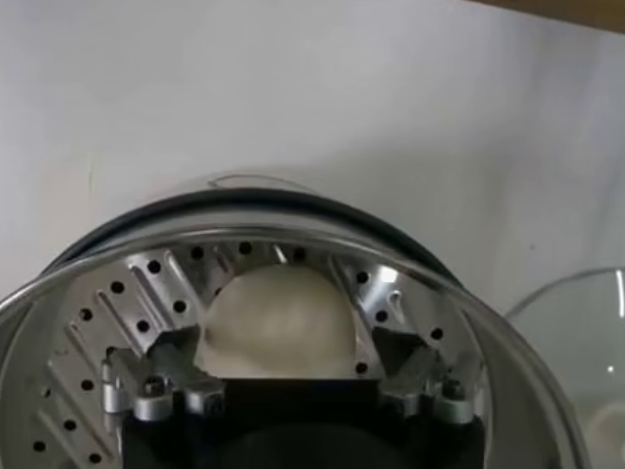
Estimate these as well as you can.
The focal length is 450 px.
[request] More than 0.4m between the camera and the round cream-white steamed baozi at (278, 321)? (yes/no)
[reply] No.
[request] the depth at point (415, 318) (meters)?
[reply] 0.271m.
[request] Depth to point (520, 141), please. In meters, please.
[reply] 0.410m.
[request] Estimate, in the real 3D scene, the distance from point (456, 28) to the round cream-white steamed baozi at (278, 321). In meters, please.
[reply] 0.291m.
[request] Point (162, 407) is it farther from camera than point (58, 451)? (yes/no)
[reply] No.
